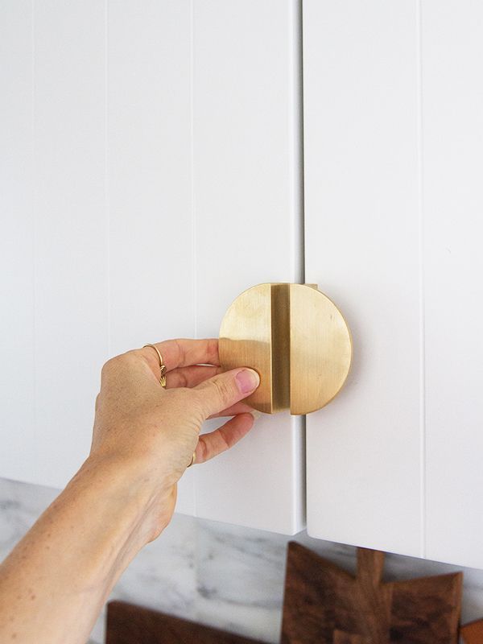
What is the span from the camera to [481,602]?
75cm

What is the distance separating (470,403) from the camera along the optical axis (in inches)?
18.7

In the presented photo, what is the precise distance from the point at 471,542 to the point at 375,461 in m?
0.09

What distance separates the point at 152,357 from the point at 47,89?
35cm

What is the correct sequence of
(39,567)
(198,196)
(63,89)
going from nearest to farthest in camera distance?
1. (39,567)
2. (198,196)
3. (63,89)

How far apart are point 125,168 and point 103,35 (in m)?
0.15

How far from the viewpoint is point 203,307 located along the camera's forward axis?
590mm

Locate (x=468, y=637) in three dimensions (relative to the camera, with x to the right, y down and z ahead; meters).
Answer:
(0.26, 0.36, 0.72)

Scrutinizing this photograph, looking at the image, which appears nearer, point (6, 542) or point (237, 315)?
point (237, 315)

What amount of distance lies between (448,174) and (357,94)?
0.33 ft

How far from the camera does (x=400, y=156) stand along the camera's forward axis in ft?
1.60

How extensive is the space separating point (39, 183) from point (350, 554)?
2.01 ft

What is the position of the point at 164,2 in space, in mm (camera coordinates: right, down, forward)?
(-75, -311, 610)

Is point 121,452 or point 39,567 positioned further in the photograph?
point 121,452

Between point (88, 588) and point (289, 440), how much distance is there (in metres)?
0.21

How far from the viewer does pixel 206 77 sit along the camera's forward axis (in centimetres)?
58

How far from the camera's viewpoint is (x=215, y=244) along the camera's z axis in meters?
0.58

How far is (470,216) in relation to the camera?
47cm

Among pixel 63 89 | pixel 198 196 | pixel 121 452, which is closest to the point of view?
pixel 121 452

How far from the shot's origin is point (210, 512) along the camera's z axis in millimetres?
595

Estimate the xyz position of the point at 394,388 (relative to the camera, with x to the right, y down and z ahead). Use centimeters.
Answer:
(12, 5, 50)

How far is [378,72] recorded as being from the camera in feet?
1.63

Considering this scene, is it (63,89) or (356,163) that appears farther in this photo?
(63,89)
